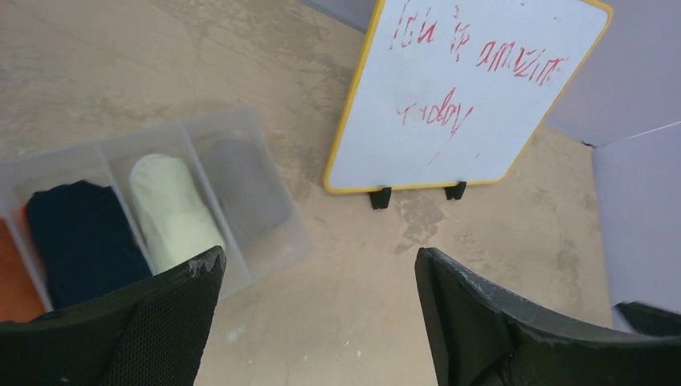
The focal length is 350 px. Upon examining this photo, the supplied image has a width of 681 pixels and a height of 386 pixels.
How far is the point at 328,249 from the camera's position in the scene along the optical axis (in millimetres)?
439

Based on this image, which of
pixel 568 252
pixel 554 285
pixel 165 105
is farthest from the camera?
pixel 568 252

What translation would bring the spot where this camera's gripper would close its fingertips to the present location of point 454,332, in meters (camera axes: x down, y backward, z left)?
(0.021, 0.032, -0.045)

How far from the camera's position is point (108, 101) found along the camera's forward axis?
35.5cm

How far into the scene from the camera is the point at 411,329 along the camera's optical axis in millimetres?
474

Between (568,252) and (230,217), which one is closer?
(230,217)

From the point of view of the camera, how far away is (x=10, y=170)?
0.991 ft

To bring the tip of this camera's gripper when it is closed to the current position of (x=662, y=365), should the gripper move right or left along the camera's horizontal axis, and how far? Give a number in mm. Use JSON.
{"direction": "right", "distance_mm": 50}

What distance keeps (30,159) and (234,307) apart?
0.234m

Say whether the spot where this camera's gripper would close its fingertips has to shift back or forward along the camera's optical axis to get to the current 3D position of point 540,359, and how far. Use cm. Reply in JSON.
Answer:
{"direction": "back", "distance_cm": 8.1}

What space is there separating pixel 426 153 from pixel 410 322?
0.764 ft

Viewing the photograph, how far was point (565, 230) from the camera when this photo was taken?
2.327 feet

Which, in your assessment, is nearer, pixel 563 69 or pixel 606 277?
pixel 563 69

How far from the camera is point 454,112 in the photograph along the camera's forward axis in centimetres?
43.1

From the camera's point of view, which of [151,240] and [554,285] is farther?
[554,285]

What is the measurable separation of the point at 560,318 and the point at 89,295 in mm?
322

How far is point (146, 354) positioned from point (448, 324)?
0.094 m

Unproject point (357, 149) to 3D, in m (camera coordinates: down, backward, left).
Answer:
(-0.055, -0.403, -0.014)

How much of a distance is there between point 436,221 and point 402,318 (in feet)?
0.514

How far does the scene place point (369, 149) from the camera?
0.411m

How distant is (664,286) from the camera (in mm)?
685

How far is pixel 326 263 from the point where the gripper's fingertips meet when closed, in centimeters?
29.1

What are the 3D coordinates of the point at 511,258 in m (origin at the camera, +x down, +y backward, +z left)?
(0.110, -0.608, -0.295)

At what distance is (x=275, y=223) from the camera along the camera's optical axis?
0.410 meters

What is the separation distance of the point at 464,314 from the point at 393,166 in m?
0.353

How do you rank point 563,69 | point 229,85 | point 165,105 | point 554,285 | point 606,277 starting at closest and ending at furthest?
point 165,105 < point 229,85 < point 563,69 < point 554,285 < point 606,277

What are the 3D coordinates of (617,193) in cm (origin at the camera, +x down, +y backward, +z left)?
(-0.7, -79.8, -63.7)
